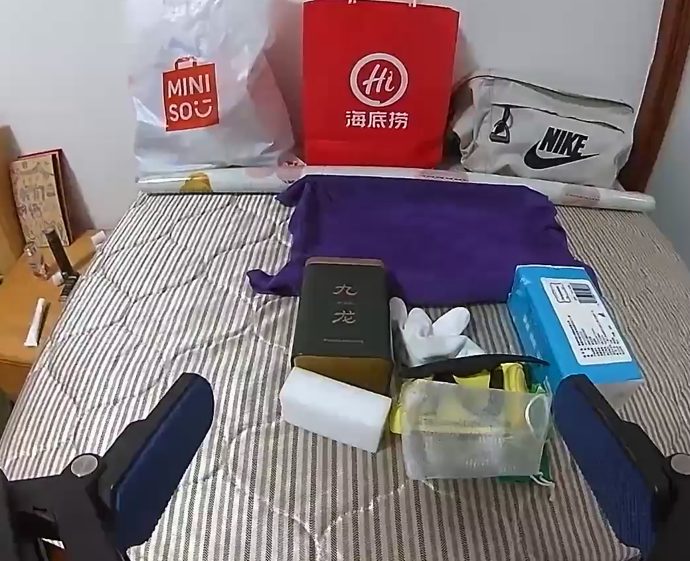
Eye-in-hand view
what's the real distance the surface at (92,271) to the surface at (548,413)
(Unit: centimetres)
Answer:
52.7
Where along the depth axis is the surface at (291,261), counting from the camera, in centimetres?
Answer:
41.7
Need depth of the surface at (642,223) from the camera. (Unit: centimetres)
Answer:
58.4
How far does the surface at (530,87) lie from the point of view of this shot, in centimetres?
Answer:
55.8
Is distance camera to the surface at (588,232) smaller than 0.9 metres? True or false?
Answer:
true
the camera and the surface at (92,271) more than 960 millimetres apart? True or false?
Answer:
false
